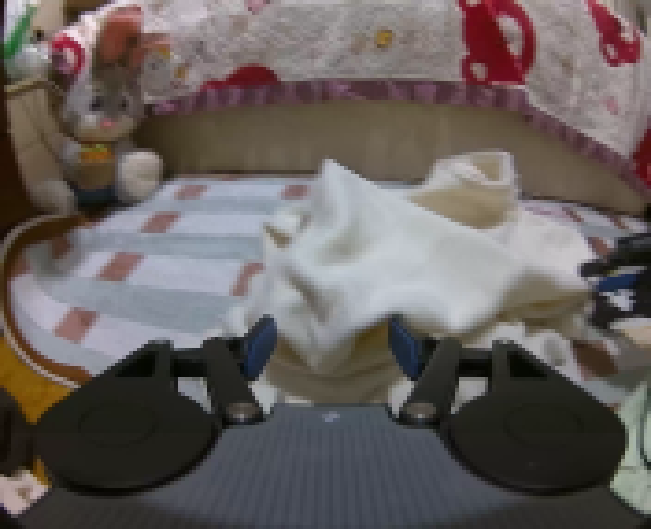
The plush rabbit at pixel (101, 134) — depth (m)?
0.452
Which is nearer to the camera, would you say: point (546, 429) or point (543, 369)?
point (546, 429)
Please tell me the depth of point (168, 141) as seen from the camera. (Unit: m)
0.655
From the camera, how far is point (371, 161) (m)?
0.632
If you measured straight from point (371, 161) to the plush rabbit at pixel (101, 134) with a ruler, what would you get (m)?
0.577
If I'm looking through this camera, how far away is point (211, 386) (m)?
0.072
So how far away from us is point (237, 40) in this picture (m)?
0.498
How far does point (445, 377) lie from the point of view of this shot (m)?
0.075
